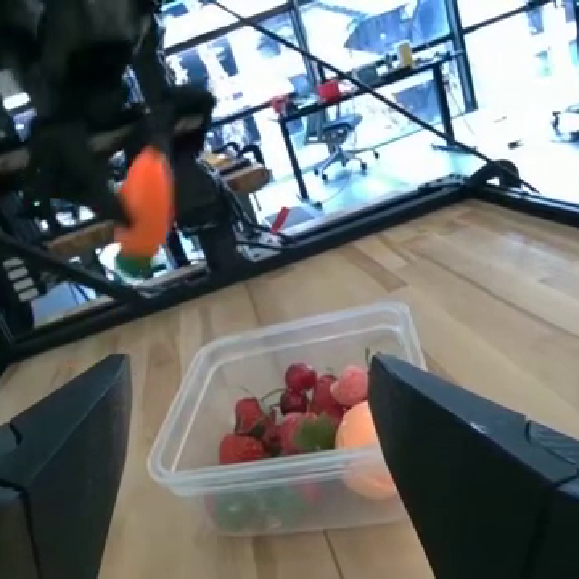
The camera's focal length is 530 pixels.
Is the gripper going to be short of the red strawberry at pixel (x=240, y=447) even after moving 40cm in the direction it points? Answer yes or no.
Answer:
No.
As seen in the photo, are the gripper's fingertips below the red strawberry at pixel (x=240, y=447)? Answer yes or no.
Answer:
No.
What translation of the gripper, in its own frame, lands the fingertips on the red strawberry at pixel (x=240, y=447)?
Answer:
0.6cm to the right; 16.5cm down; 19.5cm forward.
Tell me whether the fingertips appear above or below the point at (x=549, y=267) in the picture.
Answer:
Below.
